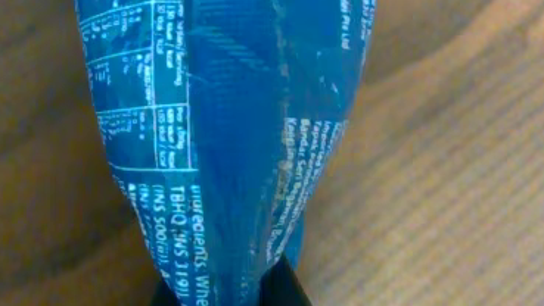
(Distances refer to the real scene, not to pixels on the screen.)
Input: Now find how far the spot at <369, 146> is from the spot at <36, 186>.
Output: ~7.4 centimetres.
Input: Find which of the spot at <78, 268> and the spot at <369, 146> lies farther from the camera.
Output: The spot at <369, 146>.
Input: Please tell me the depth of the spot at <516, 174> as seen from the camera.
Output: ~13.0 centimetres.
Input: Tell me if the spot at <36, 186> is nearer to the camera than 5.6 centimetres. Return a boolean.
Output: False
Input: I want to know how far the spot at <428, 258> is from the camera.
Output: ~12.3 centimetres.
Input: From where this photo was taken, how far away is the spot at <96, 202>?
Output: ~9.6 centimetres.
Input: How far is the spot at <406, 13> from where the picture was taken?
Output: ~11.7 centimetres.
